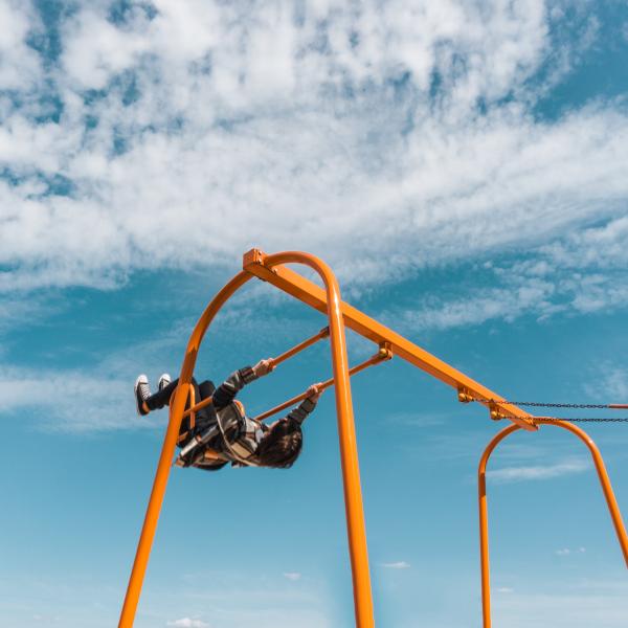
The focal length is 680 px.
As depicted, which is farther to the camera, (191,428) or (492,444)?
(492,444)

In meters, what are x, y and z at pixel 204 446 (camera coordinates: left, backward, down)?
(1.19, -7.46, 1.44)

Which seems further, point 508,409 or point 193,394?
point 508,409

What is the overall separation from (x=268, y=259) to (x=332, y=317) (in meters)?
1.39

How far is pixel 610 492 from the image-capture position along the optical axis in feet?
28.5

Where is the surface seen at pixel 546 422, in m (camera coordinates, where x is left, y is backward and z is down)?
(-3.21, -9.44, 1.49)

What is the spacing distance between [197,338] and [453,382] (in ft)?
10.3

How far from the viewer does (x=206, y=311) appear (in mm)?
7516

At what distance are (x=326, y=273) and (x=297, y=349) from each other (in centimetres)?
144

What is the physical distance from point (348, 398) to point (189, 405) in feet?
10.6

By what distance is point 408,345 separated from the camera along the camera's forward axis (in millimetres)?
7660

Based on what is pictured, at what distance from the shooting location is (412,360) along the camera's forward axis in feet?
25.7

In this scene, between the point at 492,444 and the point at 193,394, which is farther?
the point at 492,444

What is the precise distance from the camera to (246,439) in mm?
7445

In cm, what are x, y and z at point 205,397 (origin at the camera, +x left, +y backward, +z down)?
(130, -821, 100)

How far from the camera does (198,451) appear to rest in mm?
7477

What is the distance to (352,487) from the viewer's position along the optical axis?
467cm

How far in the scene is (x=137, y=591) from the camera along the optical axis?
677 centimetres

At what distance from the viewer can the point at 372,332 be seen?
7.22 meters

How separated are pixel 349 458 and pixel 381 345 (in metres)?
2.82

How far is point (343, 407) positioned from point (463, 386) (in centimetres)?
391
